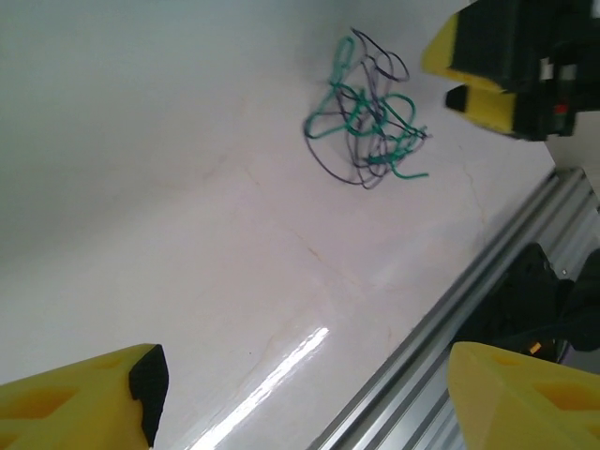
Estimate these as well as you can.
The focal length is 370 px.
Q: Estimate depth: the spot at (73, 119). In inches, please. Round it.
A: Roughly 10 in.
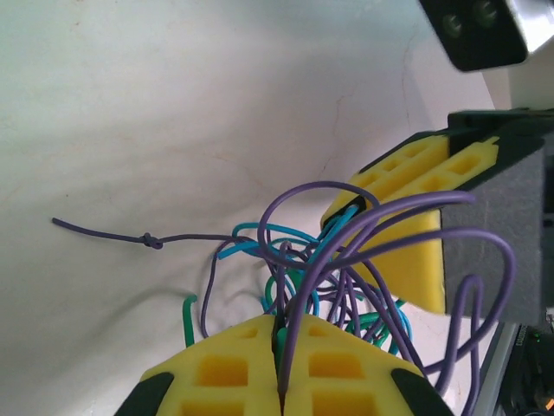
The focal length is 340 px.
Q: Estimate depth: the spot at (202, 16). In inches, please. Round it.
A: Roughly 7 in.
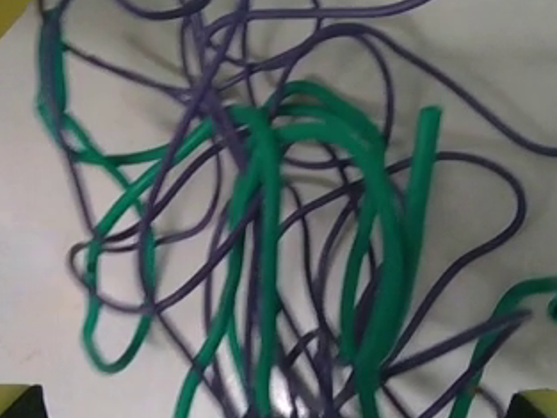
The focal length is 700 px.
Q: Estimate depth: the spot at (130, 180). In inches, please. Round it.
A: Roughly 7 in.
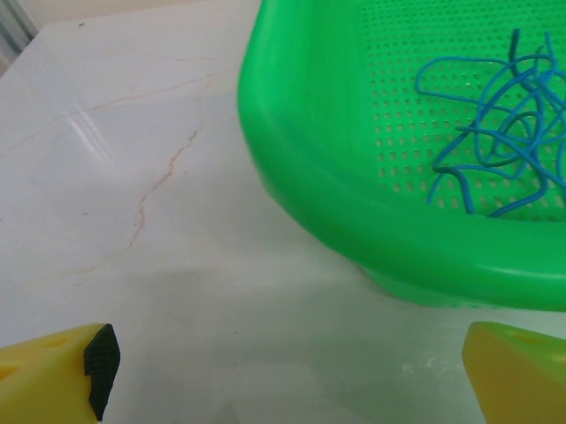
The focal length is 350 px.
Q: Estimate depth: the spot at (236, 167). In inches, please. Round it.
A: Roughly 8 in.
